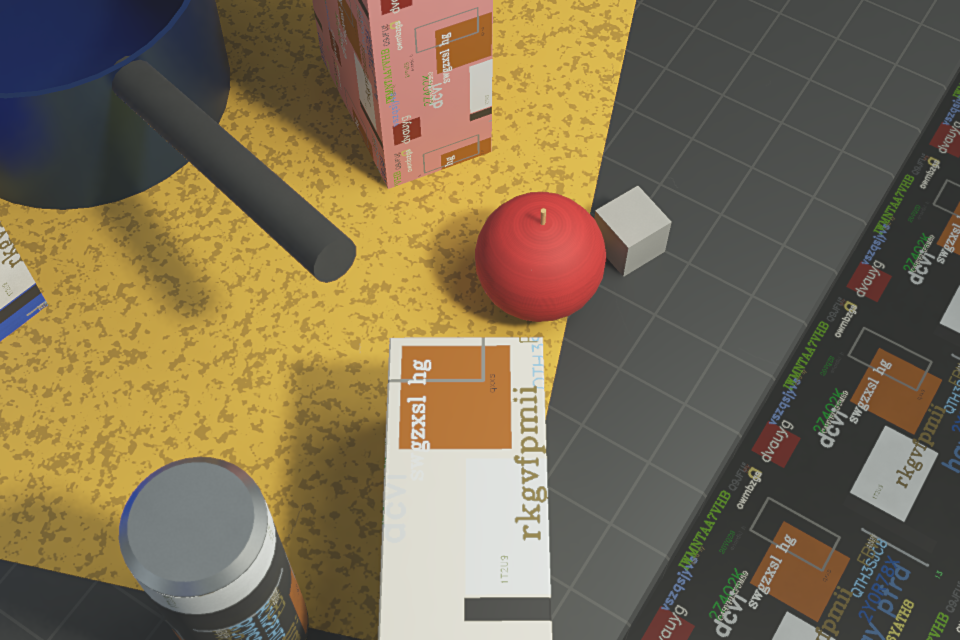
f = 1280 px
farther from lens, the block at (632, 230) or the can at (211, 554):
block
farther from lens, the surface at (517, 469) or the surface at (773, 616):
surface at (773, 616)
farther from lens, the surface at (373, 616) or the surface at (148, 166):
surface at (148, 166)
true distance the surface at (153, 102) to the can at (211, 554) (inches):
9.5
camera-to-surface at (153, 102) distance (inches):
23.4
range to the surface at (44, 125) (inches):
24.5
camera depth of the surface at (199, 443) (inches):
24.3
